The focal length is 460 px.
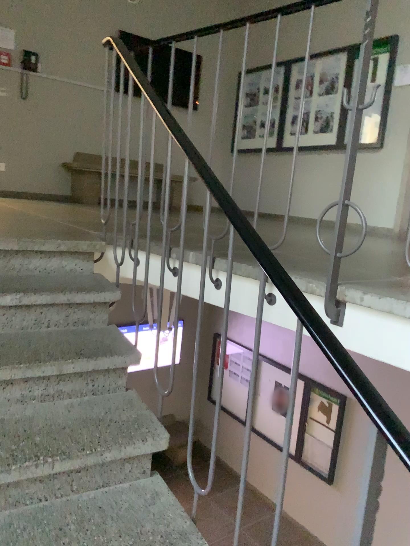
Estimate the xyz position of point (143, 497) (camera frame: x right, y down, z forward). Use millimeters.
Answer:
(-183, 690, 1366)

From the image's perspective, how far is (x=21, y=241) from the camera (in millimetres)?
2053

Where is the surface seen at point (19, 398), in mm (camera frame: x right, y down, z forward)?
(-618, 441, 1522)

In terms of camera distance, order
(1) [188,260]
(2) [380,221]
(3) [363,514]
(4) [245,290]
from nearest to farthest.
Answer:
(3) [363,514] < (4) [245,290] < (1) [188,260] < (2) [380,221]

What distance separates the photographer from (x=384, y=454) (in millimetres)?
784

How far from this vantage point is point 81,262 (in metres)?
2.06

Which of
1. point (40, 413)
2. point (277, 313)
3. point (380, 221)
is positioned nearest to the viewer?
point (40, 413)

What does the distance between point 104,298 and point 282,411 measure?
1.11 m

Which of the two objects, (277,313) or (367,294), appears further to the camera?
(277,313)

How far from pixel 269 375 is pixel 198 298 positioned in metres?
0.59

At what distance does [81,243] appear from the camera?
2100 millimetres

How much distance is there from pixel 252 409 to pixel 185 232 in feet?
4.03

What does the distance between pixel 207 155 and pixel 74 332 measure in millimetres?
893

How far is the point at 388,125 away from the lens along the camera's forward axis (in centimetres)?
461

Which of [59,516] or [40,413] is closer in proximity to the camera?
[59,516]

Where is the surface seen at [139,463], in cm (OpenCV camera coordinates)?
(-21, 62, 145)

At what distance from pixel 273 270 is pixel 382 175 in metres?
4.21

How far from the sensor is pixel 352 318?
4.90 feet

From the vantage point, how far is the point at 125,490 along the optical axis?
1.38 metres

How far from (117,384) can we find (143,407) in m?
0.13

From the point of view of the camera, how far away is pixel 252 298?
1818 millimetres

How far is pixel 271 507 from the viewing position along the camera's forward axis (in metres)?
1.11
